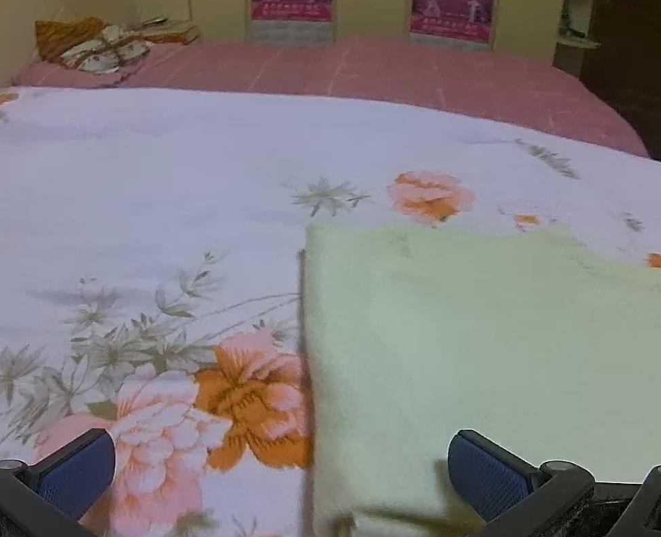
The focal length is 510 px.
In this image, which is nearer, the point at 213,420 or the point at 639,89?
the point at 213,420

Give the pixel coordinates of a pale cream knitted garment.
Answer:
(522, 359)

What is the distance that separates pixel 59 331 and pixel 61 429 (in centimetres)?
5.3

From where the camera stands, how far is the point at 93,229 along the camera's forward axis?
0.849ft

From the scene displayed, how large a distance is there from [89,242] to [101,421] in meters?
0.116

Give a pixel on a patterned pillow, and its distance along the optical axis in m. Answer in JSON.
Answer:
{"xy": [106, 45], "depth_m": 1.510}

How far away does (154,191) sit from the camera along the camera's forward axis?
28.8 cm

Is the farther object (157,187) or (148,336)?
(157,187)

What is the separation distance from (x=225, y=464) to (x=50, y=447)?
2.67 inches

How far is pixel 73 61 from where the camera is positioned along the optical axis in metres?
1.415

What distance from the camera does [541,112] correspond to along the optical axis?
131.0 centimetres

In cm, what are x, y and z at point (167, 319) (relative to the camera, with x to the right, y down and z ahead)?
(-7.1, 2.2, 21.3)

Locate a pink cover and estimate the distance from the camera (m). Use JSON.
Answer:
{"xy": [352, 72], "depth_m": 1.406}

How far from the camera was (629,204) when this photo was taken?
31.5cm

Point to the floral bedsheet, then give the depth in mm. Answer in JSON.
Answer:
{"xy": [10, 250], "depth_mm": 242}

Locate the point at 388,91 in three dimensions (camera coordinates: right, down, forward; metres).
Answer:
(0.157, -0.467, 1.277)

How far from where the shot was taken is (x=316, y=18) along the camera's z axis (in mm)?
2221

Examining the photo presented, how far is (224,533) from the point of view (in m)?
0.141

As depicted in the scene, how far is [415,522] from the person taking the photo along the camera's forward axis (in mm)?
124

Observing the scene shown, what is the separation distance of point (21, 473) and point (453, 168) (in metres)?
0.300

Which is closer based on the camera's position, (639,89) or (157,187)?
(157,187)
